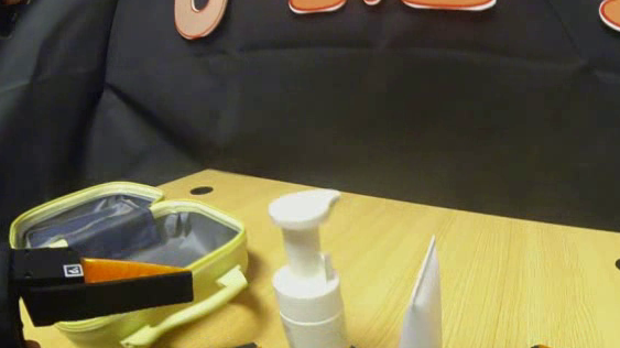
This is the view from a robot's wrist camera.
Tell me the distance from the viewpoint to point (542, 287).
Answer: Approx. 32.0 centimeters
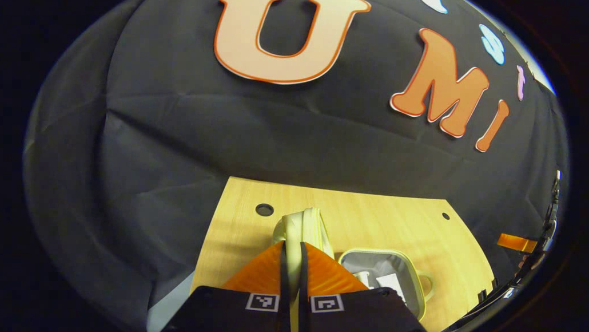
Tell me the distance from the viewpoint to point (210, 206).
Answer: Approx. 64.6 centimeters
